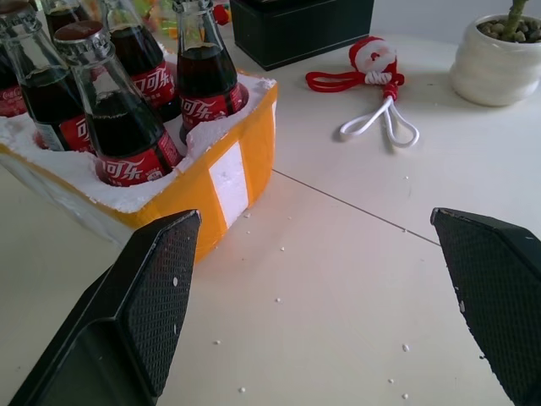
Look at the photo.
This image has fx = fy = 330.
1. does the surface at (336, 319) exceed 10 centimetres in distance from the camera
Yes
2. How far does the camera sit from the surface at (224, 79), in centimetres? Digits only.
25.5
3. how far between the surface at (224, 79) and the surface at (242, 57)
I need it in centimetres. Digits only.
34.0
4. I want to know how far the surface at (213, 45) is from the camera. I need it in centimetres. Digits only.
24.3
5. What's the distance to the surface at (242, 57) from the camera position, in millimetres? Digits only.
560
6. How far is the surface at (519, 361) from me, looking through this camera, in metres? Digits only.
0.065
